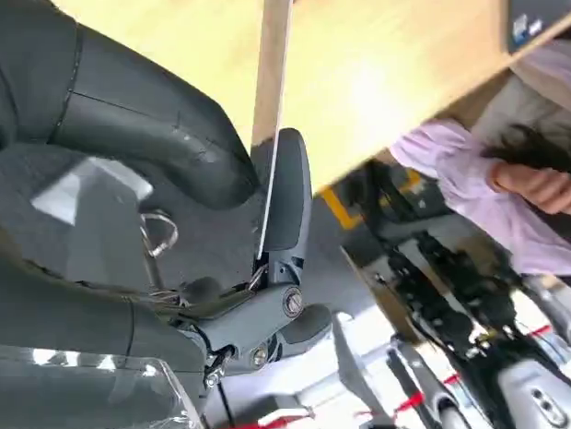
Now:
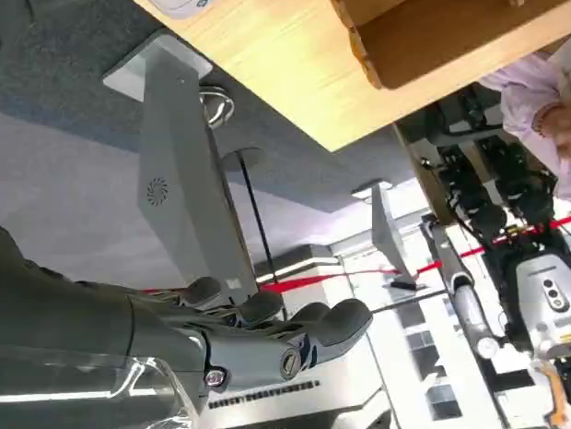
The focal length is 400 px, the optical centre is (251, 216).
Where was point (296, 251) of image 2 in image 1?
[259, 406]
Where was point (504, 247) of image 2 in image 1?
[479, 361]
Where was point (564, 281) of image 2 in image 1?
[553, 390]
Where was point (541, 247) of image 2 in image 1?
[517, 355]
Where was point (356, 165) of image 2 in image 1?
[312, 296]
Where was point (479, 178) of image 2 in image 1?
[436, 289]
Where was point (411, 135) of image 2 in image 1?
[360, 258]
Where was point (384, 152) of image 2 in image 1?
[339, 281]
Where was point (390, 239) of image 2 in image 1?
[358, 375]
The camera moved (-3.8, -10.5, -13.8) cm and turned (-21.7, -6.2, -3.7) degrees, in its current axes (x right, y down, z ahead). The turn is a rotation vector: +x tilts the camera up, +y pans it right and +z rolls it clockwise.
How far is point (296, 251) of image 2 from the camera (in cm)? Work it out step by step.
Same point in image 1: (259, 406)
Lens distortion: small
Without the rotation = (259, 406) rotated by (21.7, 6.2, 3.7) degrees = (294, 244)
Parallax in y = 244 - 251 = -7 px, too small to triangulate
Estimated depth ≈ 546.2 cm
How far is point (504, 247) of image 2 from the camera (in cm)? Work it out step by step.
Same point in image 1: (479, 361)
Lens distortion: small
Without the rotation = (479, 361) rotated by (21.7, 6.2, 3.7) degrees = (517, 223)
Parallax in y = 223 - 247 = -24 px
Pixels from centre = 223 - 216 = 7 px
Depth = (focal length × move down - pixels from centre × move ahead) / parallax = (400 × (-10.5) - 7 × (-13.8)) / (-24) = (-4200 - (-96.6)) / (-24) = -4103.4 / (-24) = 171.0 cm
